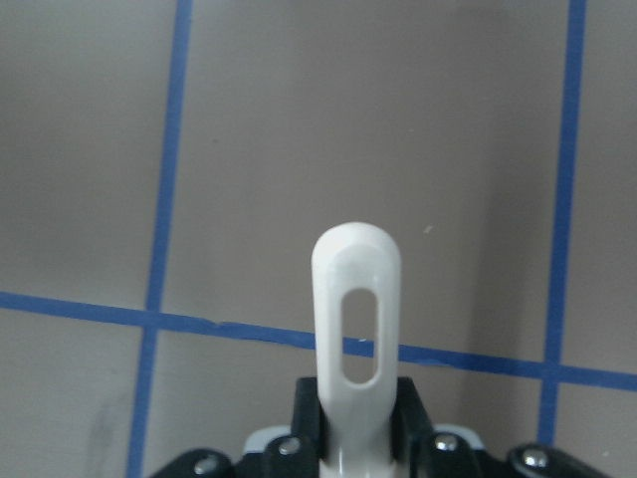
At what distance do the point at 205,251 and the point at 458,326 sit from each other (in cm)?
15.6

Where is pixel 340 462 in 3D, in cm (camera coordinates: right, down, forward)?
(0.6, 6.7, 14.0)

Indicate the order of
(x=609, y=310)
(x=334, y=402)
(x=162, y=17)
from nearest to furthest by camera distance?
(x=334, y=402), (x=609, y=310), (x=162, y=17)

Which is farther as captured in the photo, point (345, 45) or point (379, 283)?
point (345, 45)

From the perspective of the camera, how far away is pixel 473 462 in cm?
10.5

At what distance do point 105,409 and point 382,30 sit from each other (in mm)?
284

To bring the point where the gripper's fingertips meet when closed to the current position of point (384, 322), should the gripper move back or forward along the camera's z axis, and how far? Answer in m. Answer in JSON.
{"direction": "back", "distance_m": 0.019}

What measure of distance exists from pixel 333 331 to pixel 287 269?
142mm

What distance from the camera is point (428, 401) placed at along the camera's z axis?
0.268 meters

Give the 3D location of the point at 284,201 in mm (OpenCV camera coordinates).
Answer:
(-21, -23, 278)

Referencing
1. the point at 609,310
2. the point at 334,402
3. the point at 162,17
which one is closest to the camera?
the point at 334,402

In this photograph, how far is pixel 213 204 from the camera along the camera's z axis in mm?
280

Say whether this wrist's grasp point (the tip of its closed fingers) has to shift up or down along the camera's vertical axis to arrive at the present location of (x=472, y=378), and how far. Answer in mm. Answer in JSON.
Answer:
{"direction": "down", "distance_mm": 22}

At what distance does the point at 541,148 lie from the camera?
269 mm

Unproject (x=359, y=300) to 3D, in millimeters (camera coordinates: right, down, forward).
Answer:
(23, 35, 272)

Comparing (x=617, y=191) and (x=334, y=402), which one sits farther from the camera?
(x=617, y=191)

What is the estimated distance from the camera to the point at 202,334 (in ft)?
0.911

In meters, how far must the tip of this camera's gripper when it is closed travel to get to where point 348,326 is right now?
0.112

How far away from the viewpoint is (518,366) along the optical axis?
26.5 centimetres

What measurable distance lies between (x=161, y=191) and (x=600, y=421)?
0.289m

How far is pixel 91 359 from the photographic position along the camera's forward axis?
282mm

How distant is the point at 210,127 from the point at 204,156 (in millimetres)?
18

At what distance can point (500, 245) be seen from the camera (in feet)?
0.880

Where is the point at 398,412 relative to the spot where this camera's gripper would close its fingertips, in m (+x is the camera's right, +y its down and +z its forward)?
(0.011, -0.007, -0.023)

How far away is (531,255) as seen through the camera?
267mm

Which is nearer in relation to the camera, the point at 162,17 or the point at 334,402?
the point at 334,402

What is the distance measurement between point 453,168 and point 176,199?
167mm
